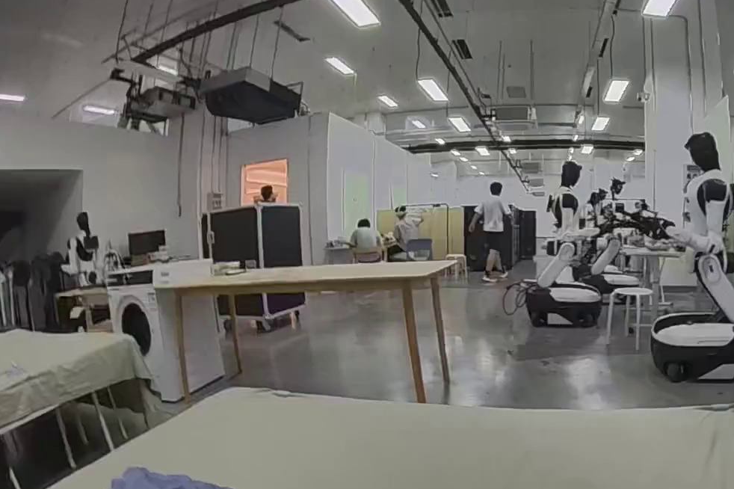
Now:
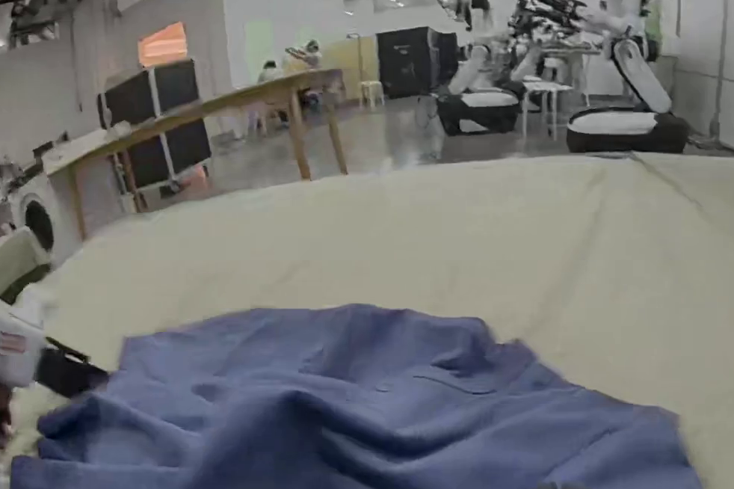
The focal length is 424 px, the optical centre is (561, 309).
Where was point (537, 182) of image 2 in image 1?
[665, 447]
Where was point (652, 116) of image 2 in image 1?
[730, 327]
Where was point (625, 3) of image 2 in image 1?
[708, 221]
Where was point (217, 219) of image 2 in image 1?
[369, 433]
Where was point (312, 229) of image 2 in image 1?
[484, 480]
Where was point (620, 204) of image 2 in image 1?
out of view
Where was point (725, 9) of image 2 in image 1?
out of view
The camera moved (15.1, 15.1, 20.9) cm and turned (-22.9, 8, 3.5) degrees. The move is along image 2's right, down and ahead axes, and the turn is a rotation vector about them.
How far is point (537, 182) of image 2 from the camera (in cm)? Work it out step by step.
Same point in image 1: (665, 447)
Lens distortion: too large to triangulate
Depth ~ 75.6 cm
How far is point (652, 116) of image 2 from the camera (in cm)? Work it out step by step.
Same point in image 1: (730, 327)
Lens distortion: too large to triangulate
Depth ~ 221.8 cm
